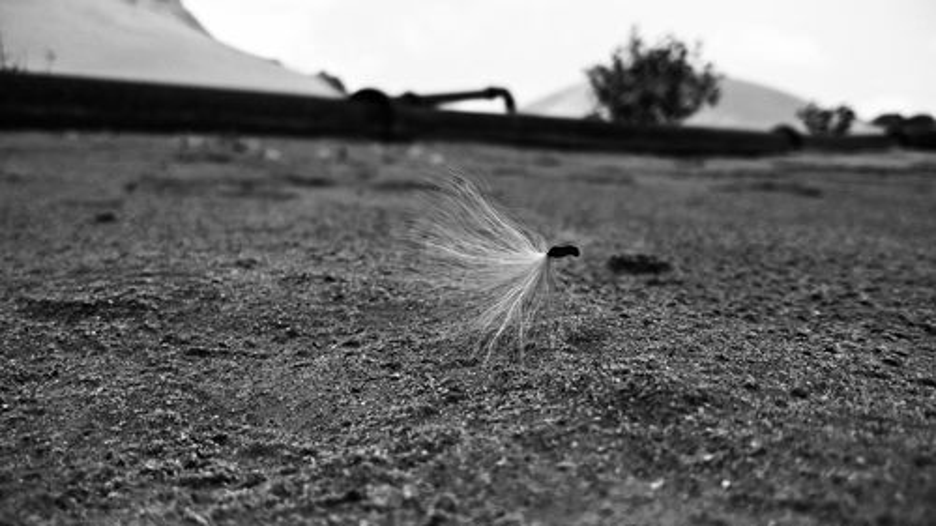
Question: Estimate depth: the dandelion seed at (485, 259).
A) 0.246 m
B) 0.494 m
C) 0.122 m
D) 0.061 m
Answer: A

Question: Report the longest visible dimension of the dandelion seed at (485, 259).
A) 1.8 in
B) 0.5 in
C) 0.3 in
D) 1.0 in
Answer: A

